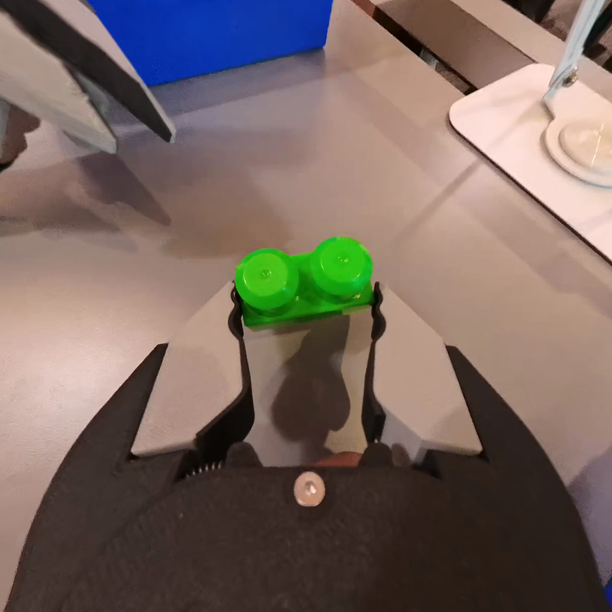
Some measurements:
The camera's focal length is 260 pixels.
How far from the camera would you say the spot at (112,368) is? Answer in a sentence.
That's 15.9 cm.
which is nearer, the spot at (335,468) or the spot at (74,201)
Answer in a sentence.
The nearer one is the spot at (335,468).
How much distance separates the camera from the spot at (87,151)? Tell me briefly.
Roughly 21.6 cm from the viewpoint.
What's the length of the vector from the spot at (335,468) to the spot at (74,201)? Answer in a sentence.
I get 25.6 cm.
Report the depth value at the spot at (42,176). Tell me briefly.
20.6 cm from the camera.
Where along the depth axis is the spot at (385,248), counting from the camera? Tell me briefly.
19.9 cm.
